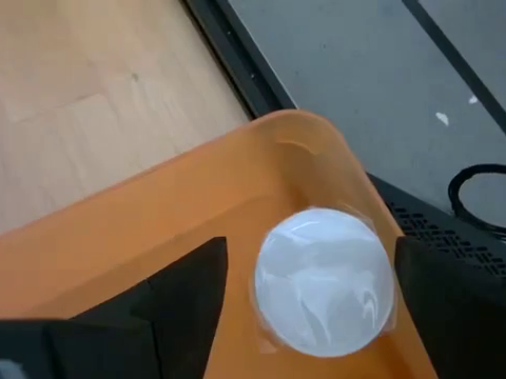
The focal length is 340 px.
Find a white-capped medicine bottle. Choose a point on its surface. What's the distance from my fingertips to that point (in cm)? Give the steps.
Where the fingertips would meet: at (310, 248), depth ≈ 10.9 cm
White-capped medicine bottle: at (323, 278), depth ≈ 10.3 cm
Forward = object depth − fingertip depth = 10.3 − 10.9 = -0.6 cm
Right of the fingertips ≈ 0.3 cm
Down from the fingertips ≈ 0.8 cm
Distance = √(forward² + right² + down²) = √((-0.6)² + 0.3² + 0.8²) = 1.0 cm
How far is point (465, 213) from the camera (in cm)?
106.7
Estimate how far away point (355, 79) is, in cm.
123.7
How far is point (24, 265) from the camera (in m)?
0.112
